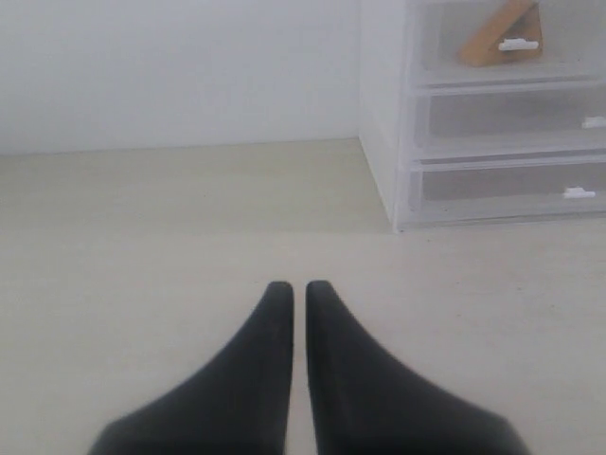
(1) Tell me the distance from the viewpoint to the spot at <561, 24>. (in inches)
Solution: 15.3 in.
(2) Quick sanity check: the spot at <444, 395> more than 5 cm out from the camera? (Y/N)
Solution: Y
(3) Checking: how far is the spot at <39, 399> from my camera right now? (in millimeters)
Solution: Maybe 327 mm.
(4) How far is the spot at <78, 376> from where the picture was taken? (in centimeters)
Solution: Somewhere near 34.3 cm.
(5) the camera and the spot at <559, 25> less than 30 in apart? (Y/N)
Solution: Y
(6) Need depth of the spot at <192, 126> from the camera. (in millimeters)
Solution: That's 693 mm.
